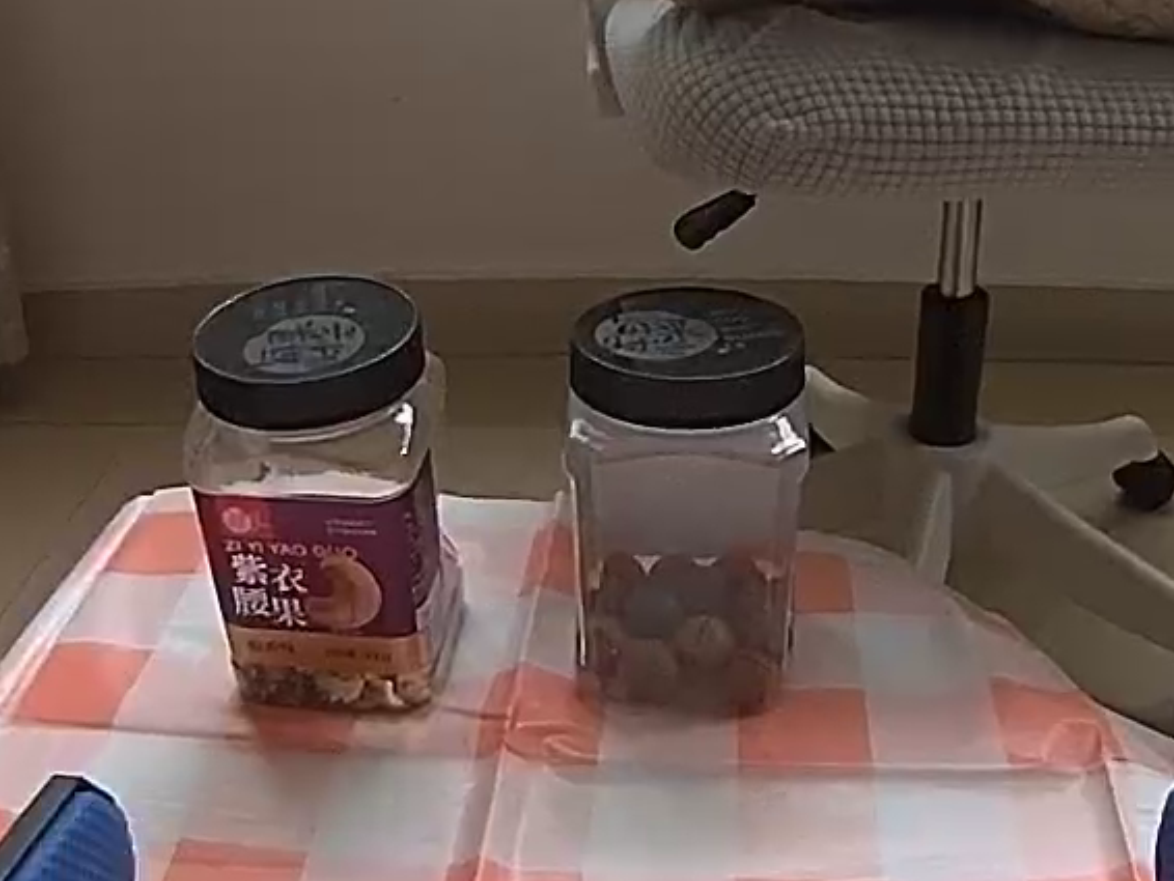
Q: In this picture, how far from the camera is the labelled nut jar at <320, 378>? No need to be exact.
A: 0.47 m
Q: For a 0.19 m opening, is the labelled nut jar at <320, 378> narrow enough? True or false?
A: true
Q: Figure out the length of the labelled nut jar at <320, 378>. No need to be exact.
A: 0.19 m
